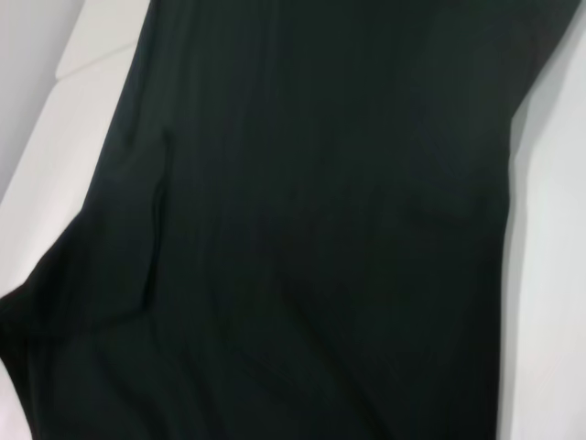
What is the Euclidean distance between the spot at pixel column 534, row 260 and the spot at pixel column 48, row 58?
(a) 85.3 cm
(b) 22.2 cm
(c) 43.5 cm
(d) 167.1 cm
a
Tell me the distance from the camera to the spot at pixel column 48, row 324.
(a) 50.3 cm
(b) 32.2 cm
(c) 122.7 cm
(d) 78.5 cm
a
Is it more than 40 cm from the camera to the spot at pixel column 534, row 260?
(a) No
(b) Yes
a
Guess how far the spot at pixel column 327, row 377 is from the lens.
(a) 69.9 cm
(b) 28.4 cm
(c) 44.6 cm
b
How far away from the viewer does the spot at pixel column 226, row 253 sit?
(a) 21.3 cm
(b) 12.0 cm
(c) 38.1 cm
c
